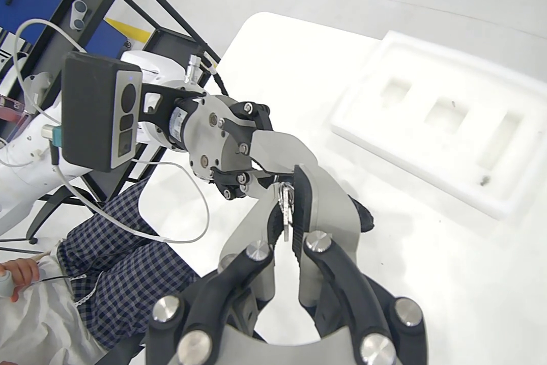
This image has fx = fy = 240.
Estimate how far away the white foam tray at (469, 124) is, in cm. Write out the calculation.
Real size: about 32.3 cm
Edges: (362, 70), (545, 162)
Size in pixels = sqrt((545 - 362)^2 + (162 - 70)^2) = 205 px
Depth = focal length * real size / size in pixels = 240 * 32.3 / 205 = 37.8 cm
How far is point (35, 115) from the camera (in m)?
0.681
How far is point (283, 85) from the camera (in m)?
0.535
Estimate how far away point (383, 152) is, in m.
0.411
